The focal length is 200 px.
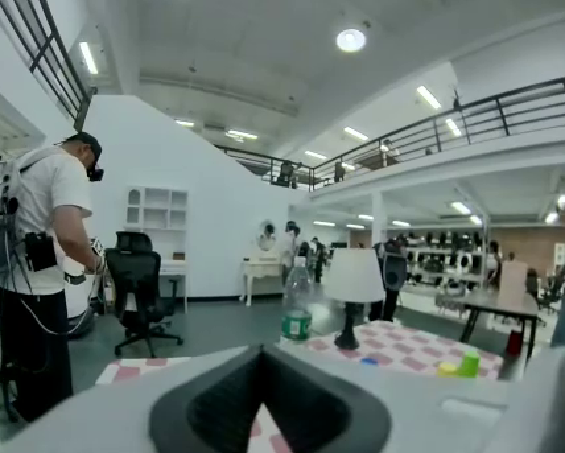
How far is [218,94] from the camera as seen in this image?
15.957 feet

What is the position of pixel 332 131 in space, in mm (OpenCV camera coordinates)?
(1647, -3107, 6268)

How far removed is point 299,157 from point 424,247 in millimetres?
5957

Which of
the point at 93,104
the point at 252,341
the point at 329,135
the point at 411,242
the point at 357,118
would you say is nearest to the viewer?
the point at 252,341

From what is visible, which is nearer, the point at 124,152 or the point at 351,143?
the point at 124,152

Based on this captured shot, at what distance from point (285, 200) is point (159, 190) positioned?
7.423 feet

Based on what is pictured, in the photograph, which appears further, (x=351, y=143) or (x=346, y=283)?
(x=351, y=143)

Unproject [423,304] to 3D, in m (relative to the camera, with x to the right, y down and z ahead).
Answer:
(2.775, 1.430, 3.335)

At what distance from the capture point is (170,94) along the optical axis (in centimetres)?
461.9

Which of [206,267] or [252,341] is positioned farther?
[206,267]

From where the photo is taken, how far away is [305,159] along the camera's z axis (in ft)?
26.808

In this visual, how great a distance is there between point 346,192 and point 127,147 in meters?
4.265

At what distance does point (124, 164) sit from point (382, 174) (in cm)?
430.8

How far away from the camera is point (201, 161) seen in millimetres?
2901

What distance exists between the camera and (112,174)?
2202 mm

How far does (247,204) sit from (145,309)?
7.858ft

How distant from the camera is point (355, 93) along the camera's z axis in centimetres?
417.4

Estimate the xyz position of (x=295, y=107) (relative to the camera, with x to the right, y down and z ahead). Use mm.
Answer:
(454, -3703, 5832)

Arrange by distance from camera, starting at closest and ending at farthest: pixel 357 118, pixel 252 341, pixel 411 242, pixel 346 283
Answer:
pixel 346 283 < pixel 252 341 < pixel 411 242 < pixel 357 118

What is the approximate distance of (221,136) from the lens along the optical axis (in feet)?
21.616

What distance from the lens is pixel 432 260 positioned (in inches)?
119.01

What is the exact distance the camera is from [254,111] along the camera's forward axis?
5.801 meters

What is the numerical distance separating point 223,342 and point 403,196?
4.218m
